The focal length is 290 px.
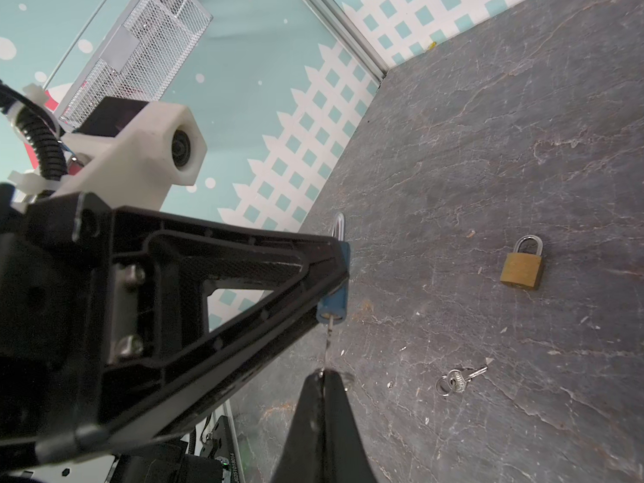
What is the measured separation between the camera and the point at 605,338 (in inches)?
7.01

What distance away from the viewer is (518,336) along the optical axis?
21.4 centimetres

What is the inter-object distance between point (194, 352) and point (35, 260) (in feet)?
0.152

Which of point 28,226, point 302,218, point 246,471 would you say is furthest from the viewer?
point 302,218

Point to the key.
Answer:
(326, 344)

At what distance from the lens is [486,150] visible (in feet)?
1.043

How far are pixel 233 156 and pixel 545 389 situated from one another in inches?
23.81

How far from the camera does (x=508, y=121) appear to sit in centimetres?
31.2

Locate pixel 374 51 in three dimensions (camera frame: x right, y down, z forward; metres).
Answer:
(0.127, -0.428, 0.679)

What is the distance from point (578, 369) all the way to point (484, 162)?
0.673 feet

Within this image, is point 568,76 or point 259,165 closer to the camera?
point 568,76

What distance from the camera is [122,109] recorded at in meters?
0.141

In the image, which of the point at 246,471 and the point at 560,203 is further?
the point at 246,471

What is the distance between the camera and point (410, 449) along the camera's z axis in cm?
23.9

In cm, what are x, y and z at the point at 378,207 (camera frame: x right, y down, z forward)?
(8.5, -4.9, 43.2)

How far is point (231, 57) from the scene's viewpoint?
584 millimetres

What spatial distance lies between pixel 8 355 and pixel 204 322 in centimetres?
5.9

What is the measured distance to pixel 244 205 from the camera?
647 millimetres
